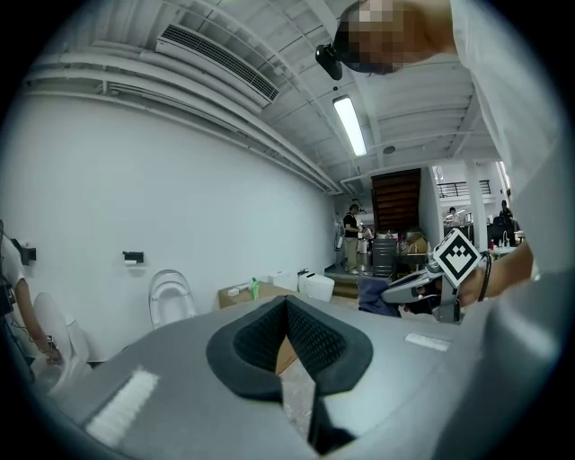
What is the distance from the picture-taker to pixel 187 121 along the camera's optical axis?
1011mm

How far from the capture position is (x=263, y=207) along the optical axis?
6.326ft

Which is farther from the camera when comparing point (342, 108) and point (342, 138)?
point (342, 138)

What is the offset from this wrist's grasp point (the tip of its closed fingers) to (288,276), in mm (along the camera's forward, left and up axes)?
(1871, -20, -661)

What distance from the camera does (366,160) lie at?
2537 millimetres

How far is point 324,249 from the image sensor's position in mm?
3483

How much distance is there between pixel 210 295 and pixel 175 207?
3.144 ft

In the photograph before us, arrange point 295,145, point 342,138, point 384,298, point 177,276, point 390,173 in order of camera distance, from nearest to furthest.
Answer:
point 384,298, point 177,276, point 342,138, point 295,145, point 390,173

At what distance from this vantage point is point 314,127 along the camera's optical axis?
1738mm

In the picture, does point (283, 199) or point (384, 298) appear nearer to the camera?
point (384, 298)

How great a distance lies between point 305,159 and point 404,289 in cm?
224.3

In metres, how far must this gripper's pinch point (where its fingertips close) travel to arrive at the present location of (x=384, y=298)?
0.217

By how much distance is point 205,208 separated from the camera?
4.215 ft

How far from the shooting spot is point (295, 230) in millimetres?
2507

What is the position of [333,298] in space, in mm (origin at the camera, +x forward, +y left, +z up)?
(2429, -924, -1380)

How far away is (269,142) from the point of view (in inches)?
63.62

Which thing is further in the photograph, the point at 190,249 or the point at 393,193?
the point at 393,193

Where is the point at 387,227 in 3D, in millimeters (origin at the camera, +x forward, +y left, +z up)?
(3936, -3372, 44)

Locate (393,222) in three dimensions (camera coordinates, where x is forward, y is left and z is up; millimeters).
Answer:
(3714, -3412, 216)

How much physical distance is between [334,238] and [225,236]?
3451 millimetres

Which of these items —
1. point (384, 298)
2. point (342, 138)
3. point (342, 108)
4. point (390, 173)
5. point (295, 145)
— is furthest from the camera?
point (390, 173)

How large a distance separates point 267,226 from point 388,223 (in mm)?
4056

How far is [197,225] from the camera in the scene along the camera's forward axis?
1.212m

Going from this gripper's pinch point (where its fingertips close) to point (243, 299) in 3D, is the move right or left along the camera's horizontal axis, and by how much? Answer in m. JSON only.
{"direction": "left", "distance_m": 0.407}

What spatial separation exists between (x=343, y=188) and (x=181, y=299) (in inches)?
158.47

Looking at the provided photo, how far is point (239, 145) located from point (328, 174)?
2.111 m

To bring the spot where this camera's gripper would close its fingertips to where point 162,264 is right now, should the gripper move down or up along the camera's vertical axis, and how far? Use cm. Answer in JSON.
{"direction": "down", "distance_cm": 26.1}
